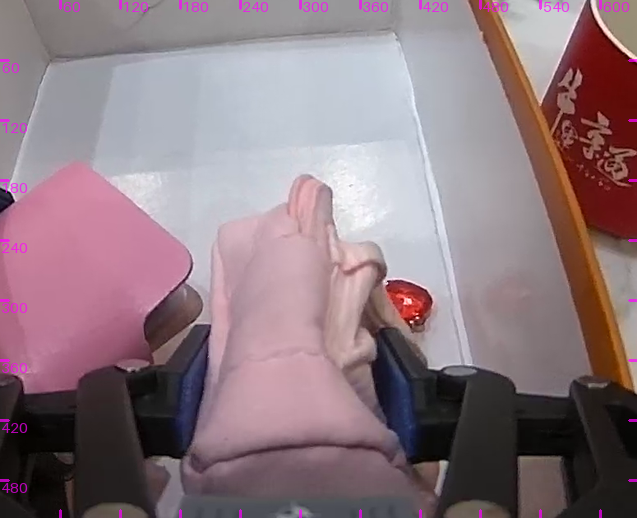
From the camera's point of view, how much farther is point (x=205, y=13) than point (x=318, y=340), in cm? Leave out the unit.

19.4

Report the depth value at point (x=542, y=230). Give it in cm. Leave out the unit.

16.3

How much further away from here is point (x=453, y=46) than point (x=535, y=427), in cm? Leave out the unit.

13.5

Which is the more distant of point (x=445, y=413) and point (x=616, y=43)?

point (x=616, y=43)

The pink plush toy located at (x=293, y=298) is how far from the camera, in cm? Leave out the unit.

12.0

